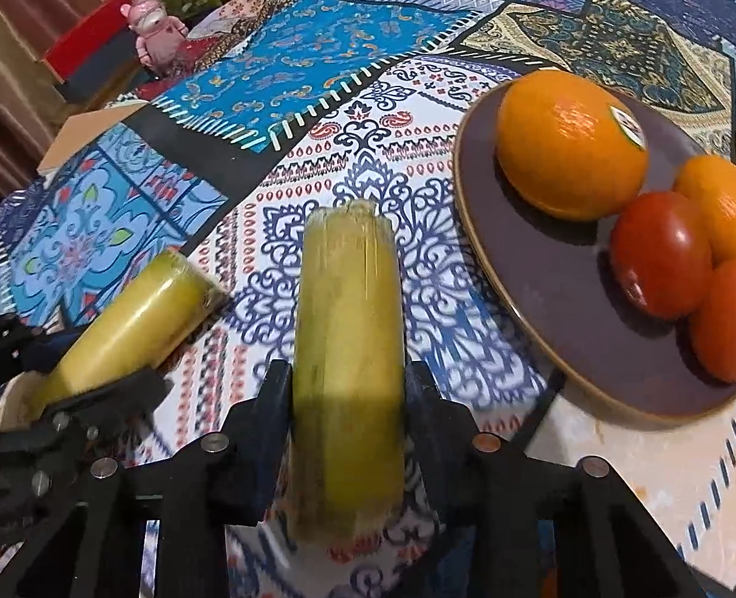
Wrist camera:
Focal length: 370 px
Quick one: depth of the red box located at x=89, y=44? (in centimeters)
It's roughly 54 centimeters from the lens.
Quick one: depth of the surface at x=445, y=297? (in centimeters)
It's roughly 14 centimeters from the lens.
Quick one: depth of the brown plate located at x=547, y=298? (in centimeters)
It's roughly 13 centimeters from the lens.
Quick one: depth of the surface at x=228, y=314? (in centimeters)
It's roughly 15 centimeters from the lens.
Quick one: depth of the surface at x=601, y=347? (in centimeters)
It's roughly 12 centimeters from the lens.
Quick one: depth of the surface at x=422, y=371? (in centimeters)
It's roughly 11 centimeters from the lens.
